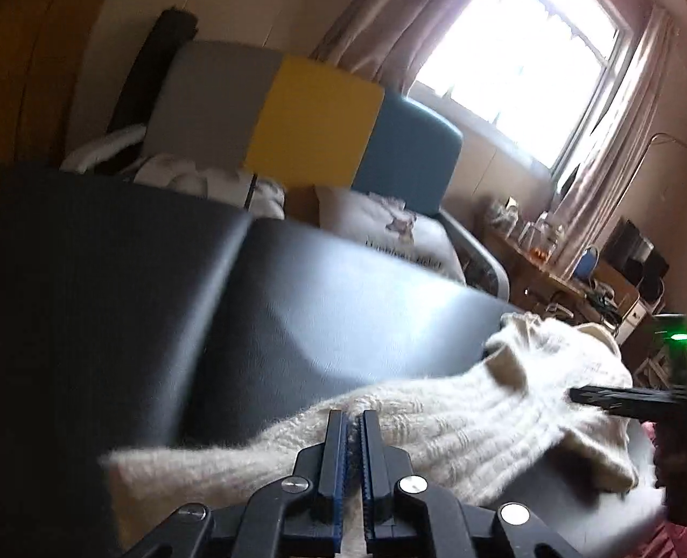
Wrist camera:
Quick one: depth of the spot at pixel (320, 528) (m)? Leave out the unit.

0.07

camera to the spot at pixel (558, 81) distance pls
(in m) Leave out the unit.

1.45

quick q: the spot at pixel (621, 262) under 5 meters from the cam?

yes

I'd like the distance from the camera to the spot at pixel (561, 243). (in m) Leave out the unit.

1.56

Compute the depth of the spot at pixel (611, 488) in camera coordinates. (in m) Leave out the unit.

0.26

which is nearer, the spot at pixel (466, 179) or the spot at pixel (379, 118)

spot at pixel (379, 118)

